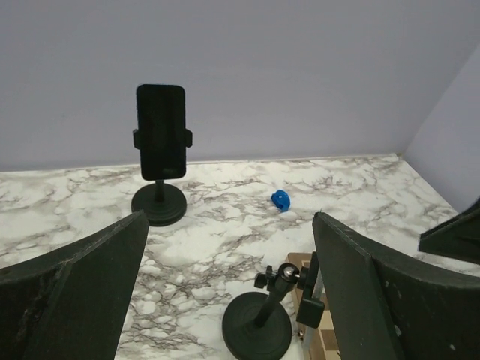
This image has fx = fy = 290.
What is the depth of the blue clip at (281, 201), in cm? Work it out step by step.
True size ≈ 4.9 cm
Opposite edges: (275, 192), (288, 209)
Size in pixels = √((288 - 275)² + (209 - 192)²) = 21 px
Distance = focal length · true size / size in pixels = 290 · 4.9 / 21 = 67.7 cm
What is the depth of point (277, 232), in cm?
62.4
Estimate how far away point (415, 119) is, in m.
0.891
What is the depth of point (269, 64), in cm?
62.7
